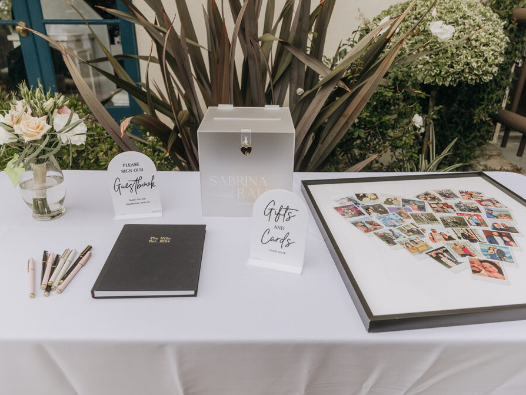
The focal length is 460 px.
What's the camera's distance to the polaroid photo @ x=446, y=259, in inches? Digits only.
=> 41.6
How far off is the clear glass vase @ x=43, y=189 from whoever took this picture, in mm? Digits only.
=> 1197
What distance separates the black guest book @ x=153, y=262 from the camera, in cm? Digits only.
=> 105.9
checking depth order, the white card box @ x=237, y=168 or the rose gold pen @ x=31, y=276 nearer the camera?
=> rose gold pen
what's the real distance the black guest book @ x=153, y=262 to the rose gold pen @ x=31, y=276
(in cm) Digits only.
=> 26.1
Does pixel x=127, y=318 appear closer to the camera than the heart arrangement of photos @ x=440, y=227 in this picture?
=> Yep.
